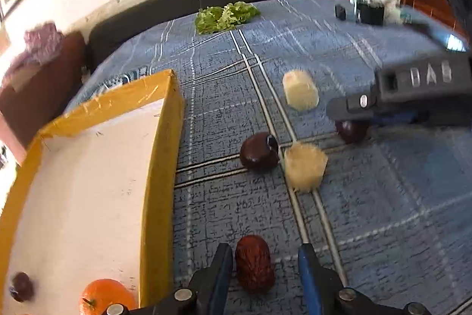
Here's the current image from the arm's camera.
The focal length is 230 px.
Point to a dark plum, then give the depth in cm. (350, 129), 15.6 centimeters
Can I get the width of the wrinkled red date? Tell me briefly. Looks like 2.0 centimeters.
